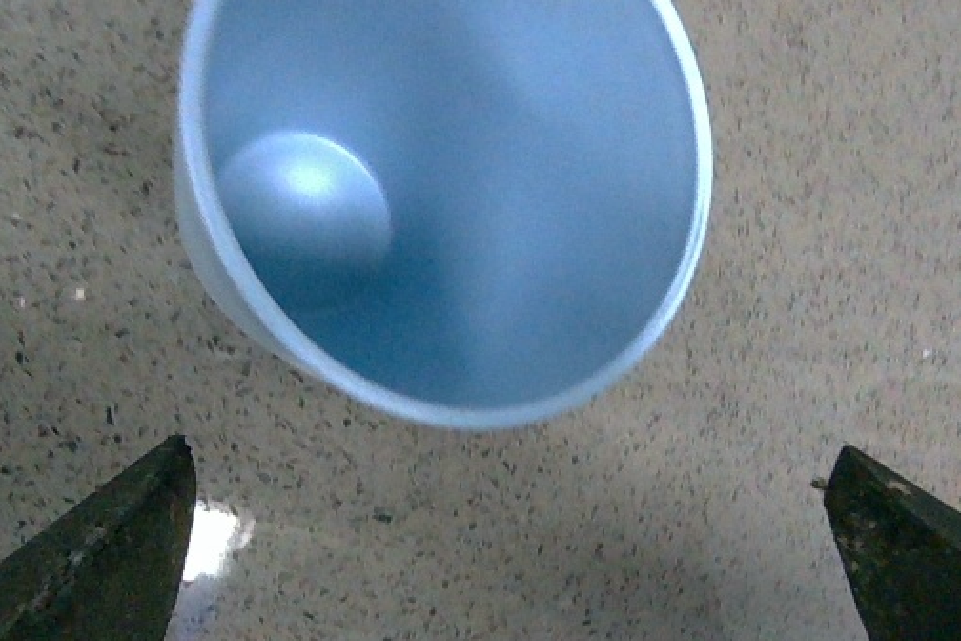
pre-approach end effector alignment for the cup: left: 1 centimetre, up: 2 centimetres
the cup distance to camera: 17 centimetres
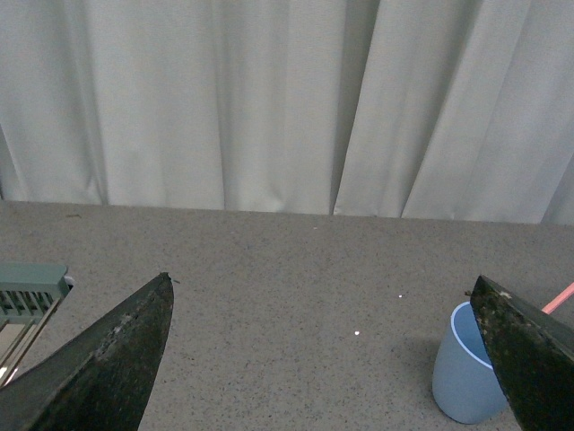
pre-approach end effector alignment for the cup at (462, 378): right: 14 centimetres, down: 21 centimetres
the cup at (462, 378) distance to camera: 31 centimetres
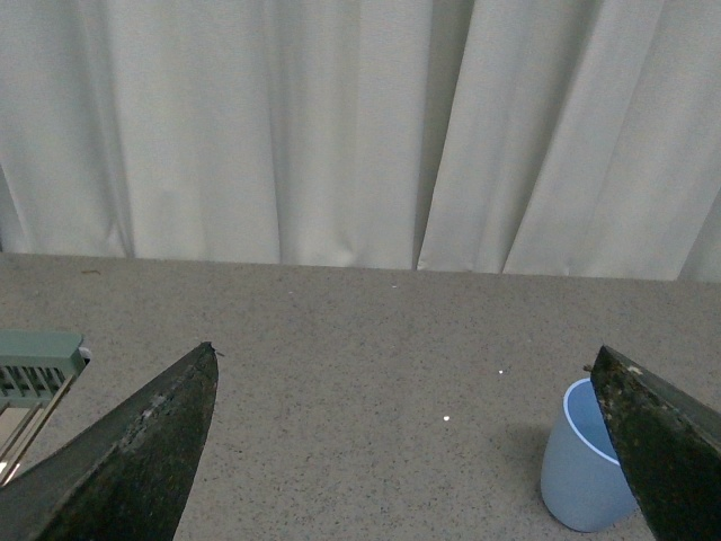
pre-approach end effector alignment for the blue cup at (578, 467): right: 14 centimetres, down: 20 centimetres
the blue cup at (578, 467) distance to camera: 31 centimetres
